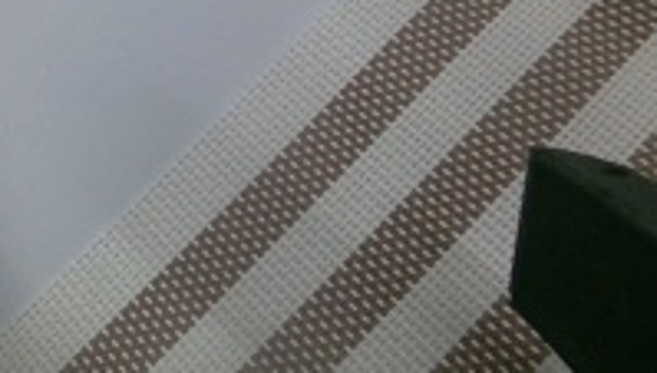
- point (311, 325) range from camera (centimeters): 13.1
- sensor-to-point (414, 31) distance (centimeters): 14.5
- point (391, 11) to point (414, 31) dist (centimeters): 0.6
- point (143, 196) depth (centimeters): 13.7
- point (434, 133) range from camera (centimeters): 14.0
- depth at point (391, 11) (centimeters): 14.6
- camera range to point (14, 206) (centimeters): 13.7
